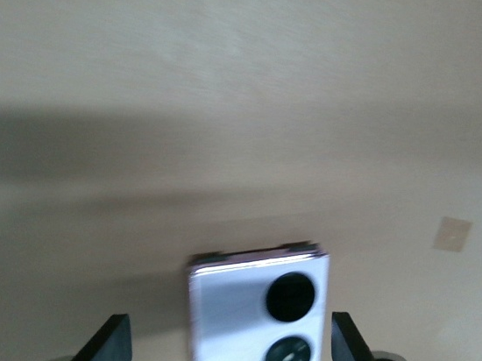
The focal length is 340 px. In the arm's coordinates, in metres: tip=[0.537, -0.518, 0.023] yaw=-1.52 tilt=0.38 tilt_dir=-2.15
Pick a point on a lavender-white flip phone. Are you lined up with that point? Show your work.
Lavender-white flip phone: at (260, 323)
Going straight down, the gripper lands at: (225, 300)
Offset right in the image ~ 0.019 m
Offset up in the image ~ -0.019 m
Image right, in the arm's axes = (cos(yaw), sin(yaw)) = (cos(-1.52), sin(-1.52)) = (0.051, -0.999)
Image up, in the arm's axes = (-sin(yaw), cos(yaw)) = (0.999, 0.051)
Move = offset right * image right + offset up * image up = 0.019 * (0.051, -0.999) + (-0.019) * (0.999, 0.051) = (-0.018, -0.020) m
New position = tip + move = (0.537, -0.518) + (-0.018, -0.020) = (0.519, -0.538) m
Distance to move = sqrt((-0.018)**2 + (-0.020)**2) = 0.027 m
Lined up (within 0.02 m)? 0.027 >= 0.02, so no
